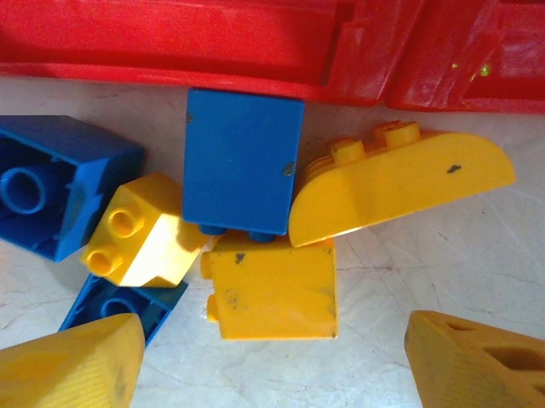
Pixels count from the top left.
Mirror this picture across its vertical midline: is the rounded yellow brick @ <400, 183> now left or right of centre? Left
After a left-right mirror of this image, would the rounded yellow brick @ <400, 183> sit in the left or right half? Left
